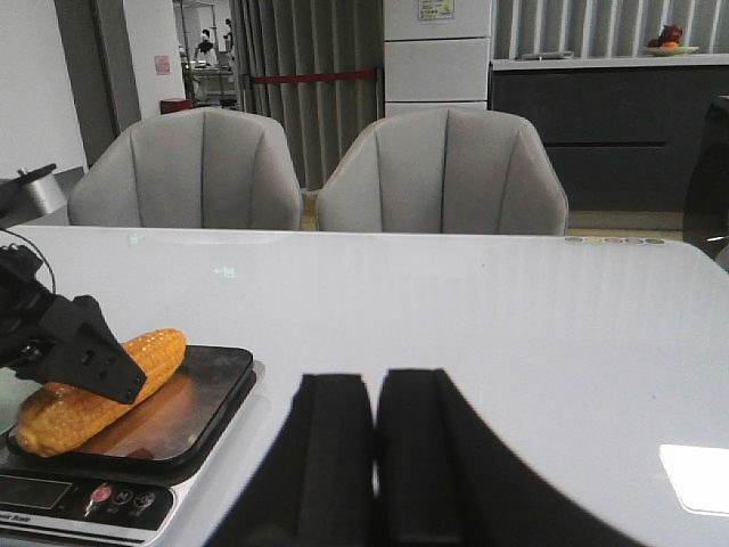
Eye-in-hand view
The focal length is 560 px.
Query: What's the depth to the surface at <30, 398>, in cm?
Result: Approx. 35.9cm
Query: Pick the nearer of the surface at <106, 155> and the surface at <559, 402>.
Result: The surface at <559, 402>
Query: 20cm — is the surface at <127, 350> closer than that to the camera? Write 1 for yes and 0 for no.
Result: 0
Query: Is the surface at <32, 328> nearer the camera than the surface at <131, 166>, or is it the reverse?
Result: The surface at <32, 328>
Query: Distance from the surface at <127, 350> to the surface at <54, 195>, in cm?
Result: Approx. 11.8cm
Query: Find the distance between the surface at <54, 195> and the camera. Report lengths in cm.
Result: Approx. 38.3cm
